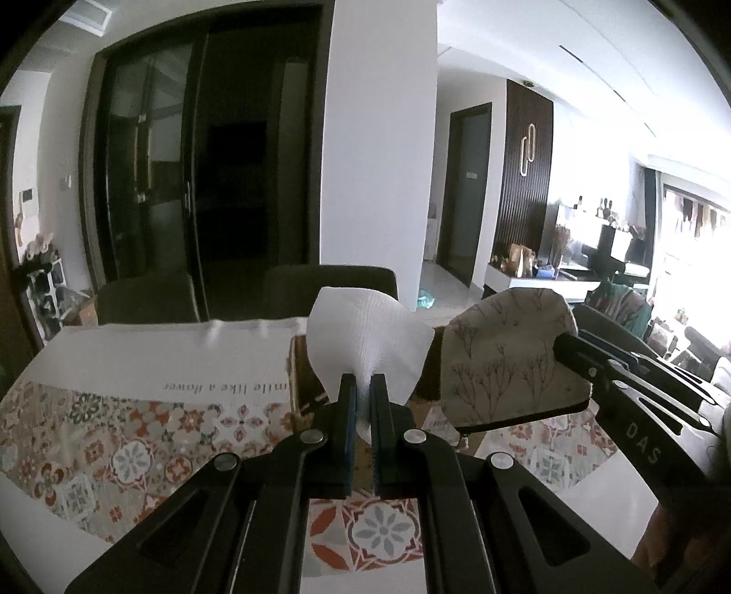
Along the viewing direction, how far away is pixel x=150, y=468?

0.26m.

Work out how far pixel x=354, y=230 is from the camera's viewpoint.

1.47m.

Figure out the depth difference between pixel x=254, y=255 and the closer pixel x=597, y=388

1.46m.

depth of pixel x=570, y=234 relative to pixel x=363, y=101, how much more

1.13m.

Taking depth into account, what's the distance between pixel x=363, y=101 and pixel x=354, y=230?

0.71m.

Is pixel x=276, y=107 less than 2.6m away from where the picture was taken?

Yes.

